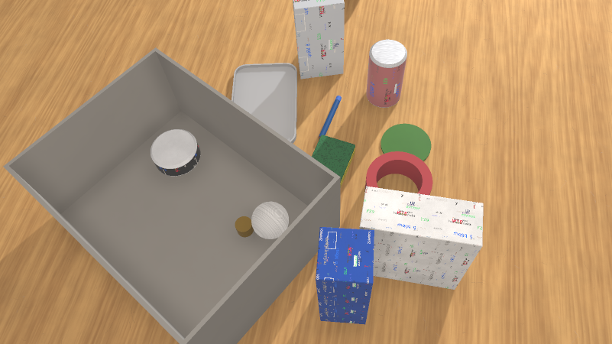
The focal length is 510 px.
Give me the depth of the cap at (244, 226). (Unit: centimetres) Digits only.
85.0
Give me the depth of the ball at (270, 220). (Unit: centimetres) Digits only.
81.4
Give me the depth of the pen at (330, 116). (Unit: centimetres) Digits only.
97.0
Give me the depth of the can at (386, 73). (Unit: centimetres) Digits only.
89.6
Give me the depth of the spot at pixel (124, 229). (Unit: centimetres) Digits only.
88.3
